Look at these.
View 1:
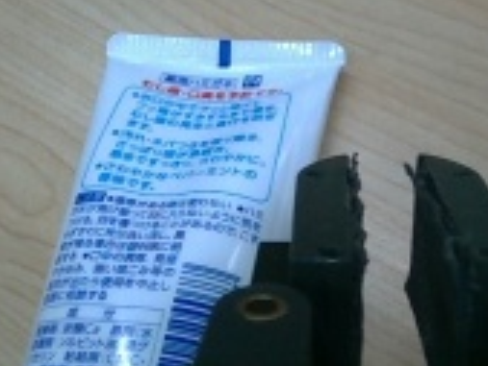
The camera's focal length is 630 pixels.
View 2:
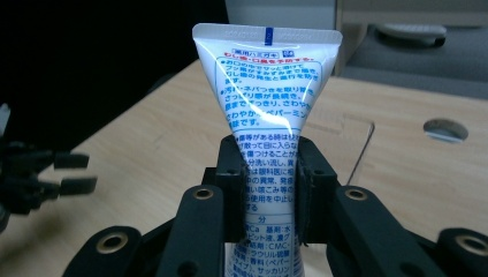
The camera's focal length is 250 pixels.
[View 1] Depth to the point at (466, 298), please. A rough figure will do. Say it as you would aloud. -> Seven centimetres
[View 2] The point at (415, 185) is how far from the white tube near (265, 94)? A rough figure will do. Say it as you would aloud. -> Twenty-nine centimetres
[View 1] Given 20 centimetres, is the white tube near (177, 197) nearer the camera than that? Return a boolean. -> True
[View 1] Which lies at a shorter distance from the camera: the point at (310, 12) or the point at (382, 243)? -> The point at (382, 243)
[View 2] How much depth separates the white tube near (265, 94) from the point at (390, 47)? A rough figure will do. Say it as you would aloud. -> One hundred forty-eight centimetres
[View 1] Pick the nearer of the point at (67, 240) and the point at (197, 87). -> The point at (67, 240)
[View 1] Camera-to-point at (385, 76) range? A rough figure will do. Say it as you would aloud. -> Sixteen centimetres
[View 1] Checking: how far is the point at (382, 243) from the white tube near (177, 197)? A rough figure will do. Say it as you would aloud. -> Five centimetres
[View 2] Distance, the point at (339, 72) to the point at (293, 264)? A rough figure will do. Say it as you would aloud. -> One hundred fifty-five centimetres
